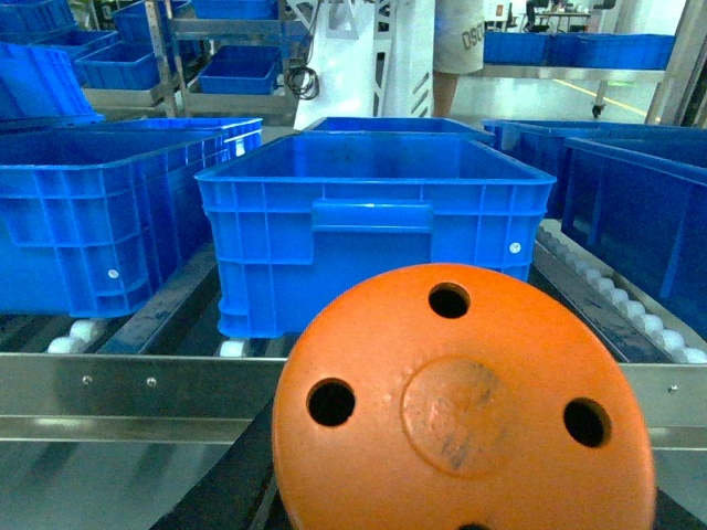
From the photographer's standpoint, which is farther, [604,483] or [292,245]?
[292,245]

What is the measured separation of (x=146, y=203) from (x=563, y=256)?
0.615m

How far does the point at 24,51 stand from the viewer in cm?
98.8

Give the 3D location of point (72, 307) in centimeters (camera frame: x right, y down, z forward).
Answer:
(-30.5, 3.3, 46.5)

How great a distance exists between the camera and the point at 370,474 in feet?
0.217

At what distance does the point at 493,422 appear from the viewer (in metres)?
0.068

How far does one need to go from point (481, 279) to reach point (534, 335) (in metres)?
0.014

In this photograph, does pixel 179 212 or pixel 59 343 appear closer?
pixel 59 343

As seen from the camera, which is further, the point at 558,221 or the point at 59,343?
the point at 558,221

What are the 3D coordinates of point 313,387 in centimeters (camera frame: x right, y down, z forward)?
(-0.8, 1.9, 7.4)

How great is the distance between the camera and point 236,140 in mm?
898

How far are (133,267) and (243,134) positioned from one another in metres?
0.578

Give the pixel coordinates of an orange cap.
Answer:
(463,402)

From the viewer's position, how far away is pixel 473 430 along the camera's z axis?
68mm

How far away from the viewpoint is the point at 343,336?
0.079 metres

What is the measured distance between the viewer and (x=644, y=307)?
21.59 inches

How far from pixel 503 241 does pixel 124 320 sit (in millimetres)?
419

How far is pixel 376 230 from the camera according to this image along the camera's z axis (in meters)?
0.381
